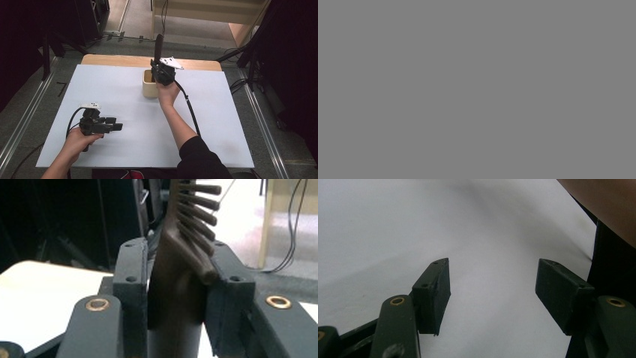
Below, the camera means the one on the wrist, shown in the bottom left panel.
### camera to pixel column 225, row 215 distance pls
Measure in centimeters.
207.3 cm, roughly.

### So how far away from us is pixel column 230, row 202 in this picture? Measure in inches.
It's about 88.9 in away.

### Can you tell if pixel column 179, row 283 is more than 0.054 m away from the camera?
yes

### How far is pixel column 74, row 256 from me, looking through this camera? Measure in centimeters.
Around 138.6 cm.

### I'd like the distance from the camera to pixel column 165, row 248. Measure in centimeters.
Estimated at 8.8 cm.

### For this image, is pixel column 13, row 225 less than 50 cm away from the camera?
no

